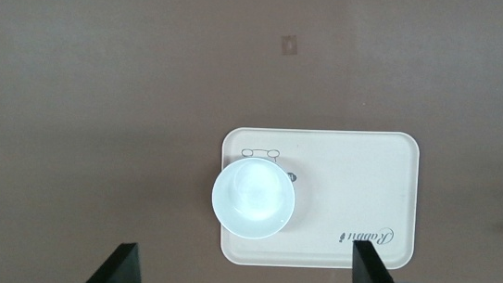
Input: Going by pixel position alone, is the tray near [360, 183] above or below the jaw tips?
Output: above
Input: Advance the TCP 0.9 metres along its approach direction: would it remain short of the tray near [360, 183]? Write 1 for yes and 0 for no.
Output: 0
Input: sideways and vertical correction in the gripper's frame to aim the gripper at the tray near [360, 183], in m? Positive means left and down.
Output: (-0.152, 0.084)
